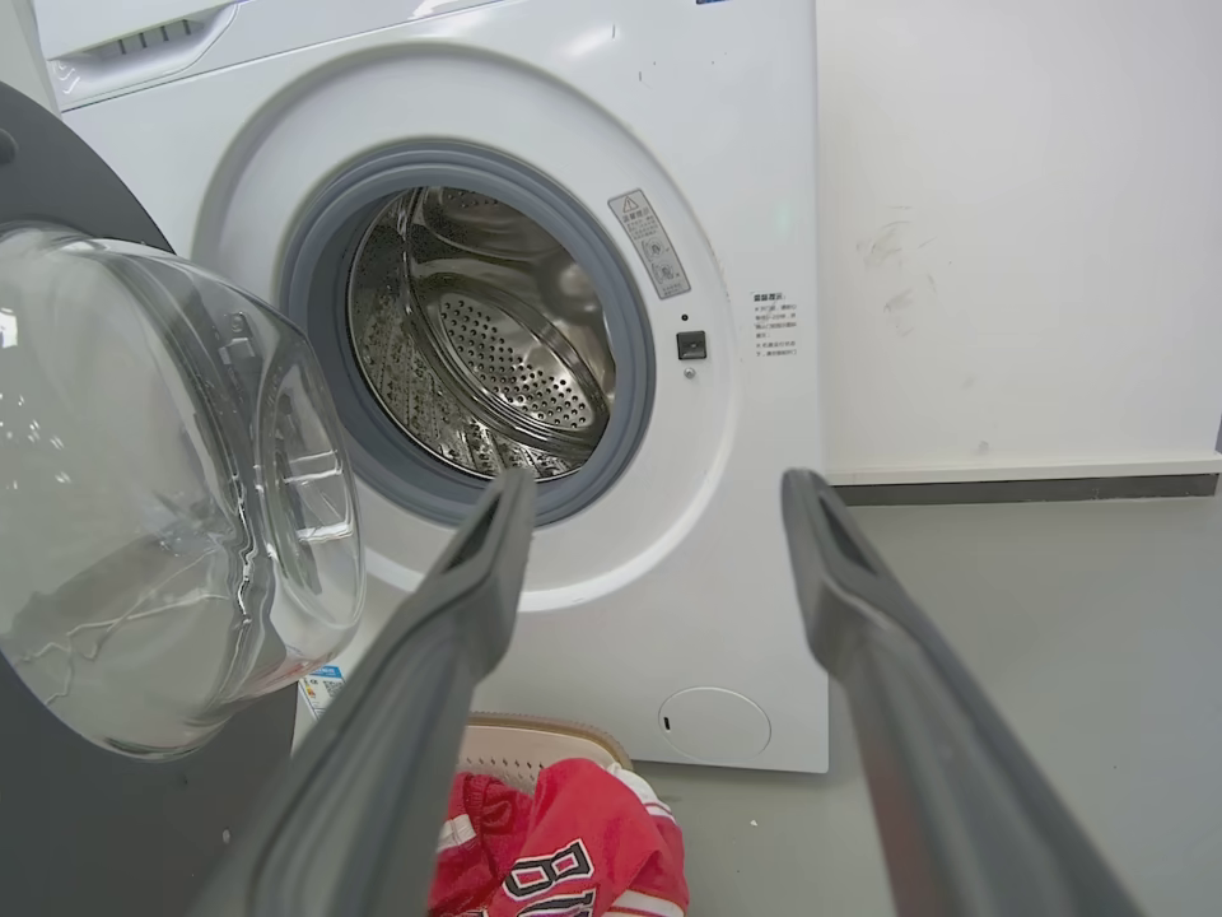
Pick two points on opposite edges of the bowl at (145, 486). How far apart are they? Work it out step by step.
Actual span ≈ 26.4 cm
Edge pixels: (39, 222), (236, 710)
Span in the image = √((236 − 39)² + (710 − 222)²) = 526 px
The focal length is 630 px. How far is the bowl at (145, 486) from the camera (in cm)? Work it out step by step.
Distance from the camera = focal length × actual span / span in the image = 630 × 26.4 / 526 = 31.6 cm
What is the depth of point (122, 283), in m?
0.318
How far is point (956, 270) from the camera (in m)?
0.964
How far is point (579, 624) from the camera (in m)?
0.609
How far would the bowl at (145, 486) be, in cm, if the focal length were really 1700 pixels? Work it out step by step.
Distance from the camera = focal length × actual span / span in the image = 1700 × 26.4 / 526 = 85.3 cm
